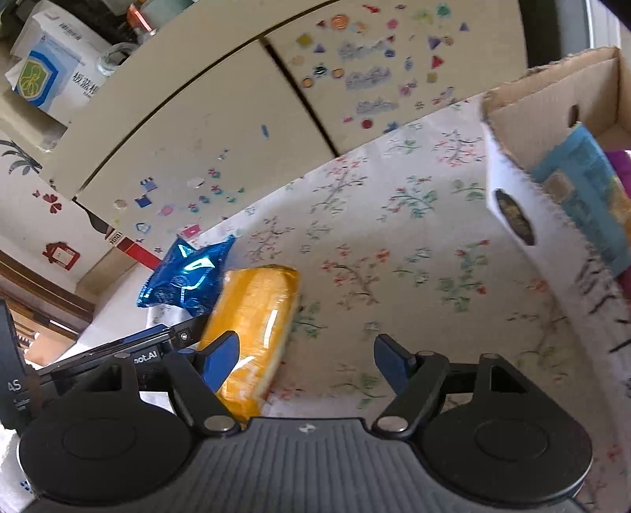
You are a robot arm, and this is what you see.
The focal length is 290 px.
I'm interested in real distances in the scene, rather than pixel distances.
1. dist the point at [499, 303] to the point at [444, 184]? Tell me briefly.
They're about 106 mm apart.
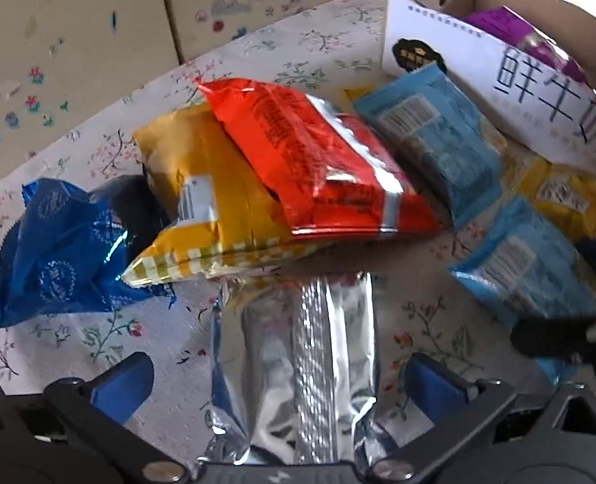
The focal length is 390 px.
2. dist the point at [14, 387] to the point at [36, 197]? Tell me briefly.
They're about 93 mm apart.
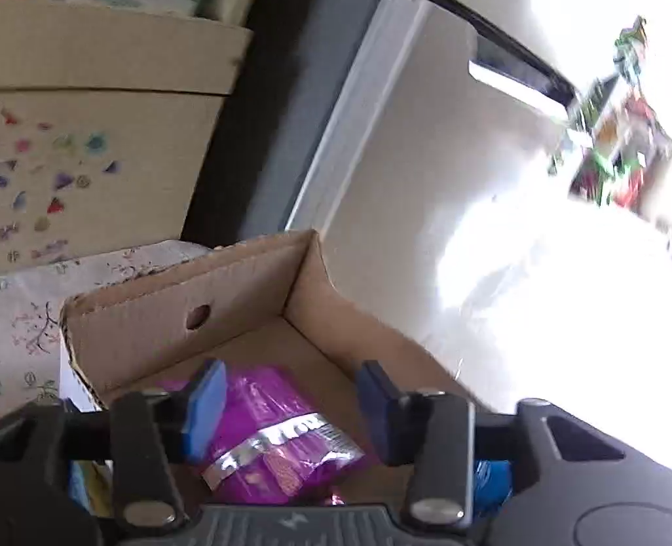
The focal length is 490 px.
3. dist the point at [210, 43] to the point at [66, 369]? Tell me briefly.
They're about 250 mm apart.
